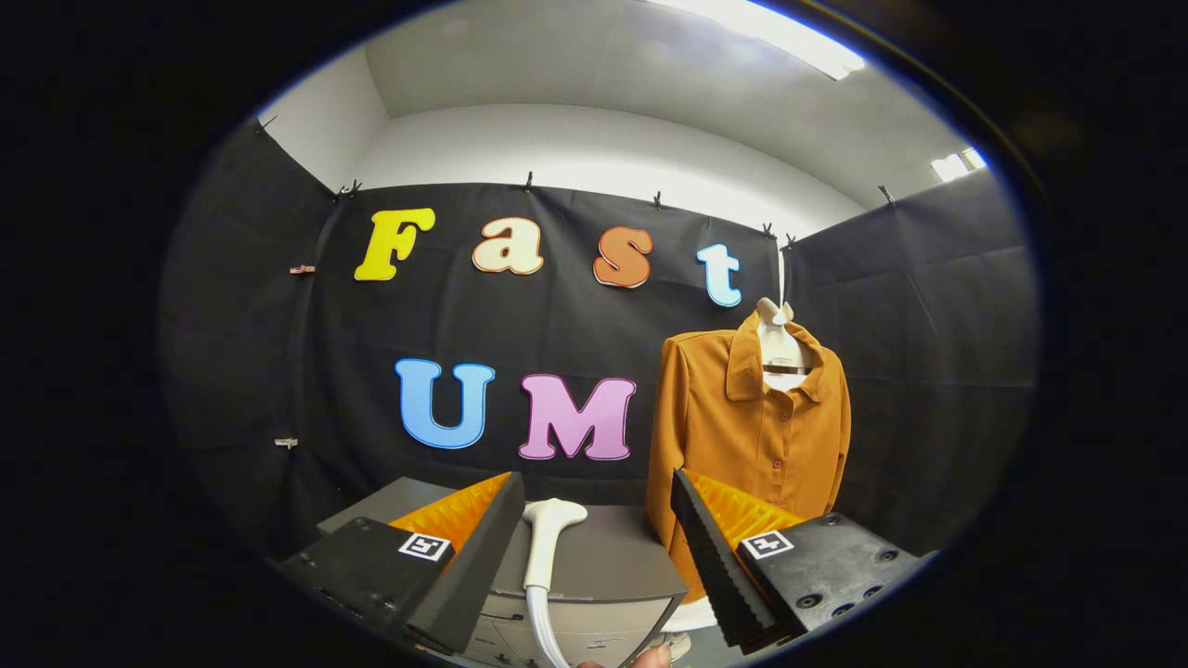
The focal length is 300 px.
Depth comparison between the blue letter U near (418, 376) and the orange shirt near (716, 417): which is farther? blue letter U
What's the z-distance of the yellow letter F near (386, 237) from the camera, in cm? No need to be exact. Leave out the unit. 77
